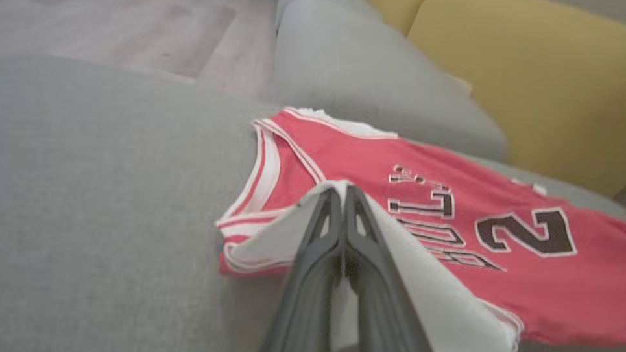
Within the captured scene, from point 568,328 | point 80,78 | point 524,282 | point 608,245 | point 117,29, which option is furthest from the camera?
point 117,29

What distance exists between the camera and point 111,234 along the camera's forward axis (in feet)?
0.650

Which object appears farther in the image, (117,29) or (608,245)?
(117,29)

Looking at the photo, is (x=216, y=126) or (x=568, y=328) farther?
(x=216, y=126)

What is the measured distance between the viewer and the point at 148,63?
117.6 centimetres

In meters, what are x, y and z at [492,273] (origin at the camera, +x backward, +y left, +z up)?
(-0.225, -0.134, -0.073)

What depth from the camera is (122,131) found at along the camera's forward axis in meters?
0.277

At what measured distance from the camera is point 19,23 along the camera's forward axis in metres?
1.125

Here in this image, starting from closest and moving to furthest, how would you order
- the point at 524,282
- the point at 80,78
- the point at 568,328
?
the point at 568,328 → the point at 524,282 → the point at 80,78

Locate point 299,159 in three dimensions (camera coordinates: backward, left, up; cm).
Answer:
(-30.2, 1.3, 1.5)

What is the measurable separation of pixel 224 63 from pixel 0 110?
48.07 inches

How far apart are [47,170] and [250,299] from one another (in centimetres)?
16.4

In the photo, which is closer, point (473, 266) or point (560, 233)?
point (473, 266)

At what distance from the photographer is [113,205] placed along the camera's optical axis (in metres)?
0.214

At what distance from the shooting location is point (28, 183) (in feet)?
0.693

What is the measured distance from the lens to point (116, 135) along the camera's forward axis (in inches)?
10.65

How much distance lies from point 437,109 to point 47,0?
1642 mm

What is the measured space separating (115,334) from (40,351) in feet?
0.096

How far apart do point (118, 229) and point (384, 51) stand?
2.807 ft

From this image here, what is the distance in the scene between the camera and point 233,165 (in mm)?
278

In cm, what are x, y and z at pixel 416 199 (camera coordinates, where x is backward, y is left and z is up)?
(-28.9, -9.6, -2.2)

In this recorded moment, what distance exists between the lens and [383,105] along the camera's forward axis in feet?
2.117

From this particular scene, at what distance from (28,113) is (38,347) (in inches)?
8.11
